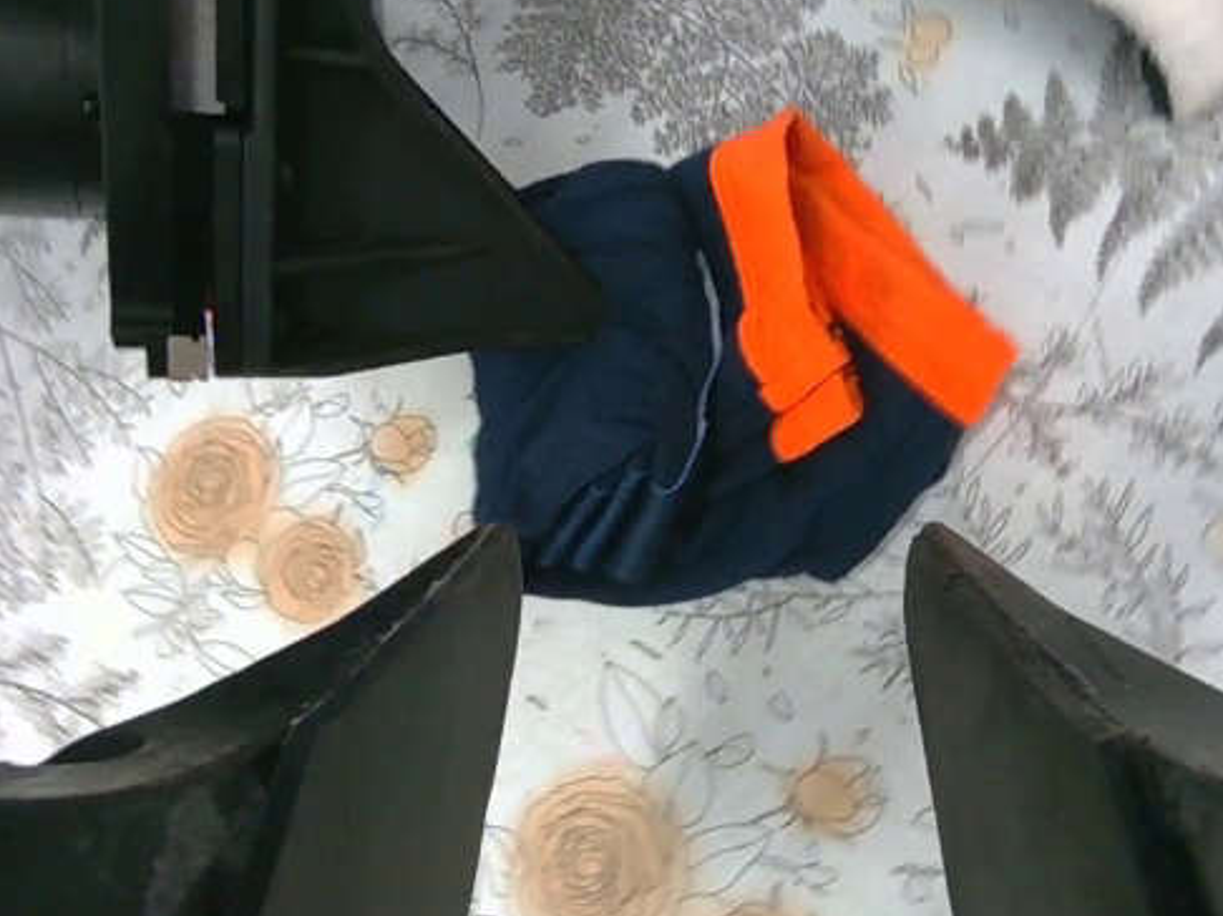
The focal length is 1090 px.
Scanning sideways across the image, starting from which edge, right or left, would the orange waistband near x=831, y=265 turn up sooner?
right
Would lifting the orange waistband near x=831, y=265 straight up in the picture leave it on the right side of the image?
yes
